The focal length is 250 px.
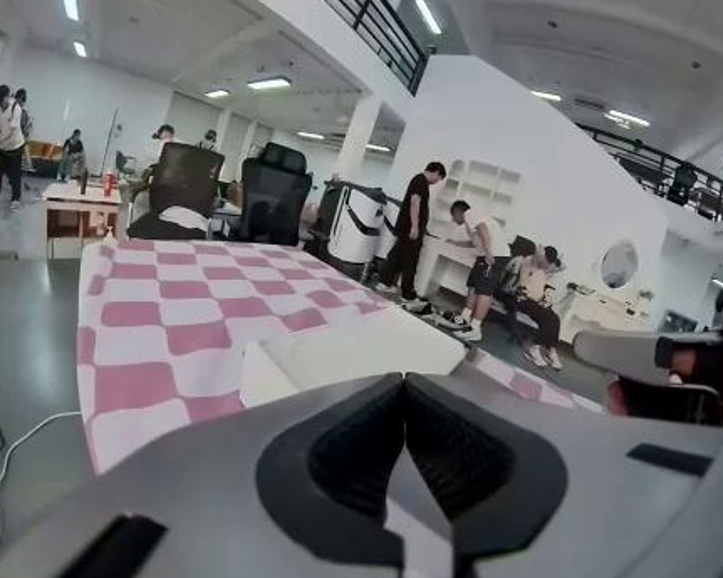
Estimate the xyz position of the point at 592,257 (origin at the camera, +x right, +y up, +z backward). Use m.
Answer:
(2.779, 0.294, -2.305)

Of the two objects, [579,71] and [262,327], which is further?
[579,71]

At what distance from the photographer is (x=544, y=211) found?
2.49m

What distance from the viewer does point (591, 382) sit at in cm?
190.7

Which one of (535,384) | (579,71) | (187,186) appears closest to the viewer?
(535,384)

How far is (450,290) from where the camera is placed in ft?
11.05

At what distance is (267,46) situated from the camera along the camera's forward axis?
2.37 m

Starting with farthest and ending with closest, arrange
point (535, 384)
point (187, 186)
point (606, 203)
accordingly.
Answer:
point (606, 203) → point (187, 186) → point (535, 384)

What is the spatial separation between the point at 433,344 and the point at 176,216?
1.92m

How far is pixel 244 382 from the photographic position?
249 mm

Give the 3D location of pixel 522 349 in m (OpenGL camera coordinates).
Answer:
(1.659, -0.688, -2.348)

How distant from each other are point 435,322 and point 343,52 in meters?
3.01

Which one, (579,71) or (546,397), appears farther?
(579,71)

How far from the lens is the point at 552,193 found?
7.865ft

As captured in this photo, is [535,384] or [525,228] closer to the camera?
[535,384]

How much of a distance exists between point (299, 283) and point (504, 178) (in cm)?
311.6

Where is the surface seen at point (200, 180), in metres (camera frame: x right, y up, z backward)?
(-1.202, 0.749, -1.624)

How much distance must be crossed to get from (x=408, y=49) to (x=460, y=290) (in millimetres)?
3736

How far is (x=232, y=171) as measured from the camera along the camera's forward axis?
5.39 metres

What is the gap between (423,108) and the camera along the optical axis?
310.3 centimetres

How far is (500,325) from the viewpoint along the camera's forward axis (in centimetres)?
285.3

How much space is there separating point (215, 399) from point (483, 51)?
721.6 cm

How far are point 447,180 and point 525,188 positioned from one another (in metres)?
1.04
